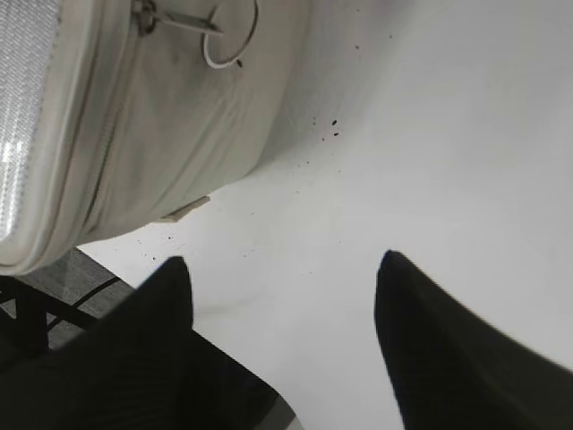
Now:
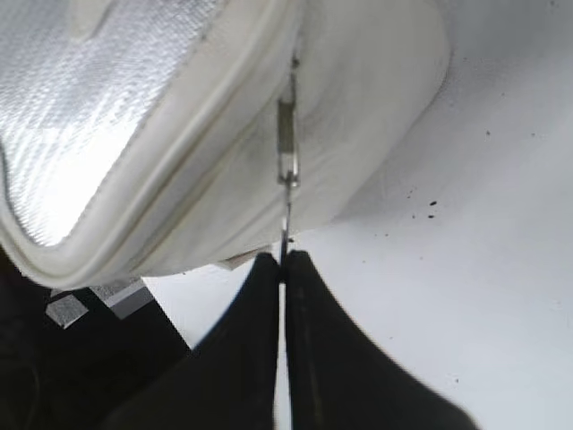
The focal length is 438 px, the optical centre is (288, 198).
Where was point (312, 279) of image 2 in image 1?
on the gripper
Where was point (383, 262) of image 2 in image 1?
[312, 184]
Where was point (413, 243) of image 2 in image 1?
[329, 161]
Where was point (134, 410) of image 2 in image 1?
on the gripper
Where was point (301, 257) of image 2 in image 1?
on the gripper
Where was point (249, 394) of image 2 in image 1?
on the gripper
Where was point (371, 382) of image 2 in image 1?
on the gripper
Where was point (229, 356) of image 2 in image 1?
on the gripper
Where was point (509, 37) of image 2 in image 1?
out of view
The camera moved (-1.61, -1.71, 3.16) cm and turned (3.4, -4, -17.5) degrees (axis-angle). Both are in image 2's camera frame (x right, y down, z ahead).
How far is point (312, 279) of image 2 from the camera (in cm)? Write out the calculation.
Same point in image 1: it moves with the camera, so can't triangulate
Depth: about 10.2 cm
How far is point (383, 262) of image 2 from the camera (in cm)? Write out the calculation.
Same point in image 1: (312, 184)
Lens distortion: small
Corrected for the turn = (312, 184) rotated by (-3.4, 4, 17.5) degrees = (342, 222)
Parallax in x = 342 - 383 = -41 px
Pixels from centre = 342 - 288 = 54 px
Depth = (focal length * move right - pixels from centre * move ahead) / parallax = (438 * (-1.61) - 54 * 3.16) / (-41) = (-705.18 - 170.64) / (-41) = -875.82 / (-41) = 21.4 cm
